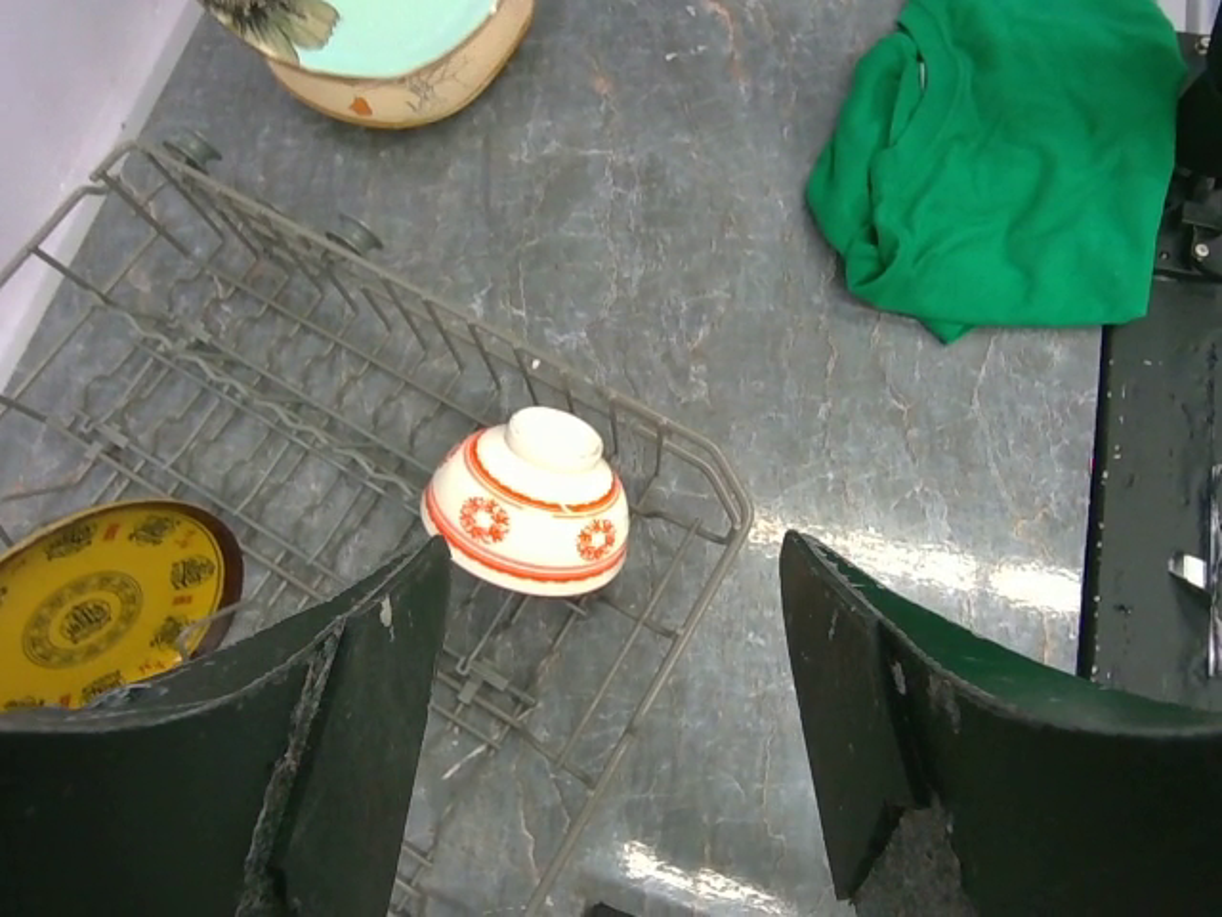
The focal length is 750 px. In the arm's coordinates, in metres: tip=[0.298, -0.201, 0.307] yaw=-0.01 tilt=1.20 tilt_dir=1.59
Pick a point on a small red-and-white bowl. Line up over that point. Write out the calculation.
Small red-and-white bowl: pixel (526, 503)
Where the gripper would land: (669, 655)
Error right in the image ≈ -0.063 m
Error up in the image ≈ 0.064 m
Image right, in the arm's axes = (cos(yaw), sin(yaw)) = (cos(-0.01), sin(-0.01)) = (1.000, -0.010)
Image up, in the arm's axes = (-sin(yaw), cos(yaw)) = (0.010, 1.000)
Move = error right * image right + error up * image up = -0.063 * (1.000, -0.010) + 0.064 * (0.010, 1.000) = (-0.062, 0.065) m
Goal = tip + move = (0.298, -0.201) + (-0.062, 0.065) = (0.236, -0.136) m
Length of the move = sqrt((-0.062)^2 + 0.065^2) = 0.090 m
Already lined up (within 0.02 m)? 0.090 >= 0.02, so no
